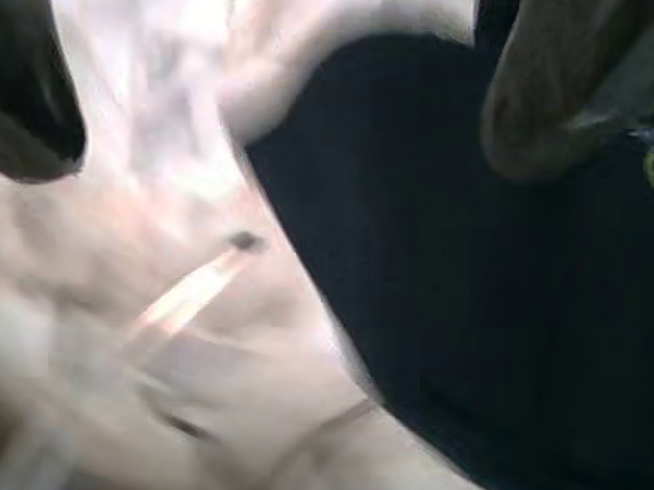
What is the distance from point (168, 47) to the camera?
2.878ft

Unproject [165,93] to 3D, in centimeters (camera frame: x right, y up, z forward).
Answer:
(-24.7, 23.0, 91.9)

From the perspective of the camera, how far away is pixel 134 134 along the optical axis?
0.971m

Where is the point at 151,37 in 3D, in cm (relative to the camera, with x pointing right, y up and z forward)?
(-25.7, 30.3, 87.6)

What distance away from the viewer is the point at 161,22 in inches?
33.84

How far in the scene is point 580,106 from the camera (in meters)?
0.081

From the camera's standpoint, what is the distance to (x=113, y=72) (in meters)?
0.918

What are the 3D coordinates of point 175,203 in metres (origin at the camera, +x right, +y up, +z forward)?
(-0.256, 0.069, 1.030)

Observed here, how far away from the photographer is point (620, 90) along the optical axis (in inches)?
3.02

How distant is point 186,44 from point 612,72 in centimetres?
87.0

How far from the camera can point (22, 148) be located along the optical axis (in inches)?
3.19

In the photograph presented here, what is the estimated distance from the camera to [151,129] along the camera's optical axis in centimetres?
95.8

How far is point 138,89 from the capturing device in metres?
0.924
